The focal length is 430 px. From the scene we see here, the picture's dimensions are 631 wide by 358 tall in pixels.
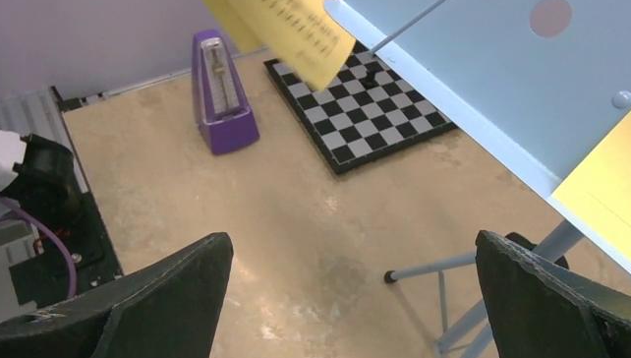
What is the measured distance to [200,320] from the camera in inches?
4.76

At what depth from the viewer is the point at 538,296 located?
9.3 cm

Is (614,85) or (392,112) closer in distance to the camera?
(614,85)

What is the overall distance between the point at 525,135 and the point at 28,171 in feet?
1.93

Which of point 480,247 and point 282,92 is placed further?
point 282,92

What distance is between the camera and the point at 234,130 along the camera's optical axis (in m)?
0.77

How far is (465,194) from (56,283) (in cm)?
66.7

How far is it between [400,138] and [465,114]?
0.59 m

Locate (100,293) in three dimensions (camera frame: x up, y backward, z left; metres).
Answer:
(-0.025, -0.095, 0.046)

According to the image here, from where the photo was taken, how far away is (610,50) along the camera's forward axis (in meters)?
0.19

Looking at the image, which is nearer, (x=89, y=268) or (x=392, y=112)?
(x=89, y=268)

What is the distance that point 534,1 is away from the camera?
209 mm

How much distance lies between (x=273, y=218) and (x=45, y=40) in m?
0.50

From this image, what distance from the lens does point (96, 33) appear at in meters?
0.82

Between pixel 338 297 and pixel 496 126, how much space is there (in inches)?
18.64

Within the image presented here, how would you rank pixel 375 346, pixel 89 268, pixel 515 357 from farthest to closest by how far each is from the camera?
pixel 89 268
pixel 375 346
pixel 515 357

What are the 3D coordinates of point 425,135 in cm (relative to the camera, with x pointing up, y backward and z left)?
(8.5, -82.3, -21.6)

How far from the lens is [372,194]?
0.76m

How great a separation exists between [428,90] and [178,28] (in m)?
0.78

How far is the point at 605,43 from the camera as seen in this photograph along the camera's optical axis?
0.19 metres

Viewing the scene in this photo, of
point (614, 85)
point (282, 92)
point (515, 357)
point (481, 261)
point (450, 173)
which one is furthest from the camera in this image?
point (282, 92)

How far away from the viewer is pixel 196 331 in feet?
0.39

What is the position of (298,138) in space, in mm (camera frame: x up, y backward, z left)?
(77, -823, 31)
